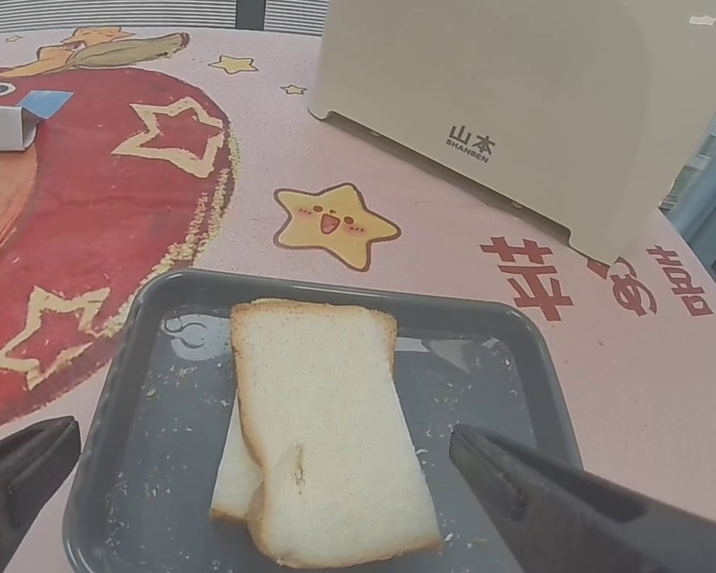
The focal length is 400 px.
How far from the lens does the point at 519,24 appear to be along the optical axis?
17.0cm

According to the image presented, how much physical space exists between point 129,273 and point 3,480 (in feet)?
0.352

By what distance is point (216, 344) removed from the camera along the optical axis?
5.33 inches

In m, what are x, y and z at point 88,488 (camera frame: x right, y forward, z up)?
(-0.071, 0.089, -0.059)

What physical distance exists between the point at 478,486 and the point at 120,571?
3.74 inches

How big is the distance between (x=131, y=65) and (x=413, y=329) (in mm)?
310

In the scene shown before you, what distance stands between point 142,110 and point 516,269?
0.253 metres

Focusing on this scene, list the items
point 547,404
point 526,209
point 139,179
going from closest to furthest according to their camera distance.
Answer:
point 547,404 → point 139,179 → point 526,209

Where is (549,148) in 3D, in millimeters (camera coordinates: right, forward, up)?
(107, 205, 71)

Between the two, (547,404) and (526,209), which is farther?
(526,209)

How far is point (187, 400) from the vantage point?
120 millimetres

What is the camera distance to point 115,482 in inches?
3.82

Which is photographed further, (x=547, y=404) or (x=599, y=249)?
(x=599, y=249)

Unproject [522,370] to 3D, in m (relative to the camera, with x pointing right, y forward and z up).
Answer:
(0.068, 0.164, -0.035)

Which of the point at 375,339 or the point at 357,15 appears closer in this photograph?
the point at 375,339

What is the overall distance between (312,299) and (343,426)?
0.055m

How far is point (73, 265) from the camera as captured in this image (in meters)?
0.141

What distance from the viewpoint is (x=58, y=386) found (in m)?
0.111

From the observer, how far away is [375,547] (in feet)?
0.303

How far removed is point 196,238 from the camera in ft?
0.553

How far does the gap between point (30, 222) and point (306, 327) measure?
0.145 m

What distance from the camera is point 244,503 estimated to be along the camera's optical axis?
101 mm

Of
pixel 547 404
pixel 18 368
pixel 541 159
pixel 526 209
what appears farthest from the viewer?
pixel 526 209
